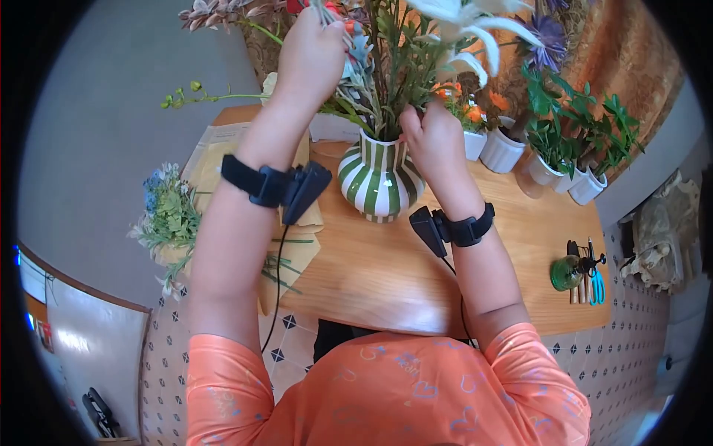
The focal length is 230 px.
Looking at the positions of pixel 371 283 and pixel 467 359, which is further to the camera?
pixel 371 283

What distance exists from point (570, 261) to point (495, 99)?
1.292 ft

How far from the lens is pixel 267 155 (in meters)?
0.167

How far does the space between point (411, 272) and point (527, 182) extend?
1.362 ft

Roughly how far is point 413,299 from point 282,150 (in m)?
0.333

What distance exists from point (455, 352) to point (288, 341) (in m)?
1.015

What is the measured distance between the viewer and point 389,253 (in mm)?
424

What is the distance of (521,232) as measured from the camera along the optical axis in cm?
43.7

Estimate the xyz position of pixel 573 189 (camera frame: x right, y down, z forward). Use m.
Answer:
(0.613, -0.093, 0.471)

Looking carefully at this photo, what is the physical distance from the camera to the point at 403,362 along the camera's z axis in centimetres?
24.1

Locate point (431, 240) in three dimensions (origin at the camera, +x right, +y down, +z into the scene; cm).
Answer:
(8.2, 2.6, 28.5)

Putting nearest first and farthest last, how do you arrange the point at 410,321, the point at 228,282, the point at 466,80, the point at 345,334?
1. the point at 228,282
2. the point at 410,321
3. the point at 345,334
4. the point at 466,80

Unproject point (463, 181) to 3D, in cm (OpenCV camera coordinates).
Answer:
(10.2, -4.1, 22.8)

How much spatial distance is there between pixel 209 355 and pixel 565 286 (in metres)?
0.612

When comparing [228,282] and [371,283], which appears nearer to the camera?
[228,282]

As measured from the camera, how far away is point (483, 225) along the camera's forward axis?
0.237 m

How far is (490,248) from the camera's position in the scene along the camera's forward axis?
0.245 m

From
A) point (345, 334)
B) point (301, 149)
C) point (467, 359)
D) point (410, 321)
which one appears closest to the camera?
point (467, 359)

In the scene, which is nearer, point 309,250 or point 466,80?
point 309,250

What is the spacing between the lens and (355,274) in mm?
405

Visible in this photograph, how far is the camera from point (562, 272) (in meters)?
0.366

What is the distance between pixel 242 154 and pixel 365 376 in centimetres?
25.6

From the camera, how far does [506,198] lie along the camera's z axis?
486 mm
